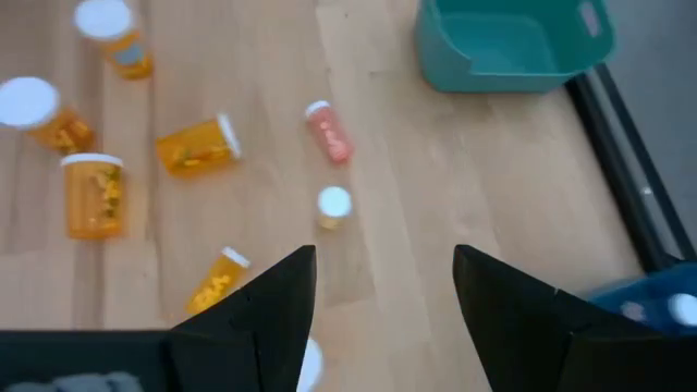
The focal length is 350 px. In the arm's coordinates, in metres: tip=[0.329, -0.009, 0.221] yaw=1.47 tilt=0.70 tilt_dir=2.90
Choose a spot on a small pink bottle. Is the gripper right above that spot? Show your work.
Small pink bottle: pixel (327, 130)
Going straight down, the gripper lands at: (333, 299)
Error right in the picture ≈ -0.010 m
Error up in the picture ≈ 0.173 m
Picture right, in the arm's axes = (cos(yaw), sin(yaw)) = (cos(1.47), sin(1.47)) = (0.101, 0.995)
Picture up, in the arm's axes = (-sin(yaw), cos(yaw)) = (-0.995, 0.101)
Move = error right × picture right + error up × picture up = -0.010 × (0.101, 0.995) + 0.173 × (-0.995, 0.101) = (-0.173, 0.008) m
New position = tip + move = (0.329, -0.009) + (-0.173, 0.008) = (0.156, -0.001) m
Distance to move = √((-0.173)² + 0.008²) = 0.173 m
Lined up (within 0.02 m)? 0.173 ≥ 0.02, so no
